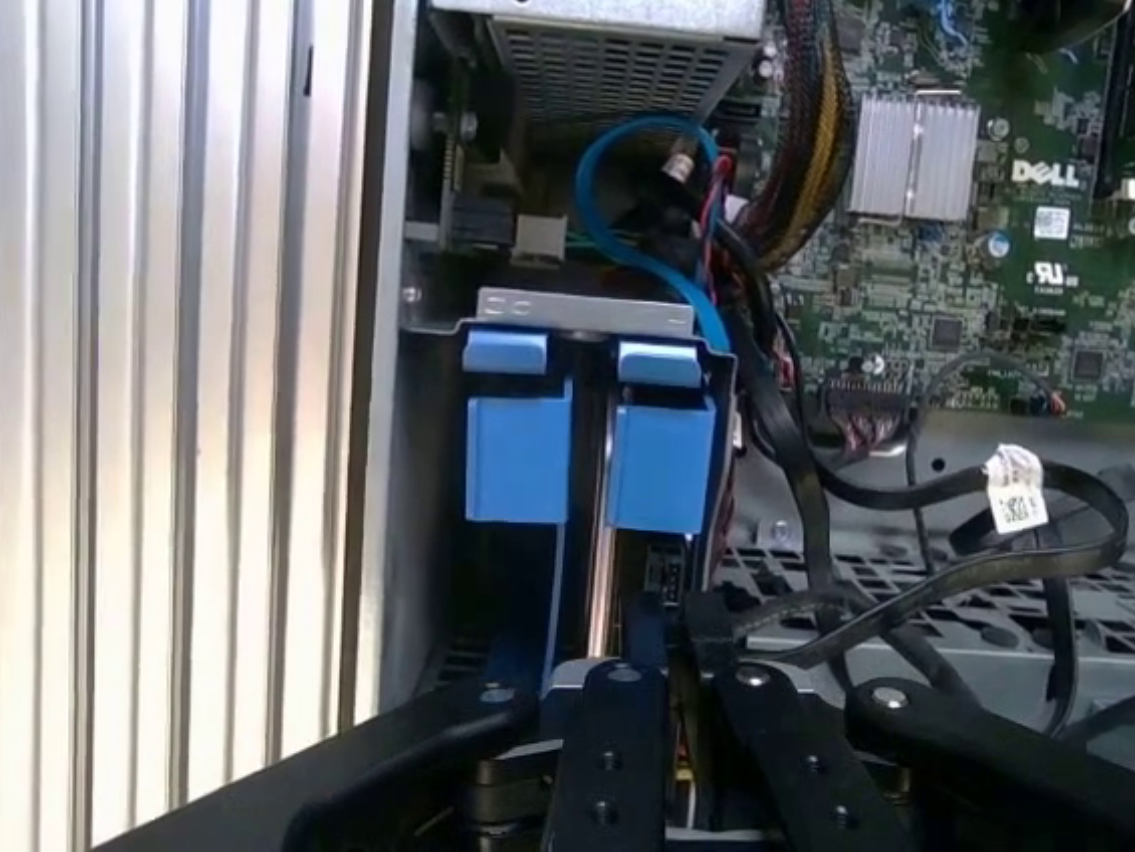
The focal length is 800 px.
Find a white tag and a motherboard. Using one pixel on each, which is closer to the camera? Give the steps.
White tag: pixel (1013, 471), depth: about 20.0 cm
Motherboard: pixel (1093, 278), depth: about 30.1 cm
Compare the depths: 20.0 < 30.1
Closer: white tag
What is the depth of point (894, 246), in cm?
29.7
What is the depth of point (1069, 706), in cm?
22.6
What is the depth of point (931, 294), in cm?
30.0
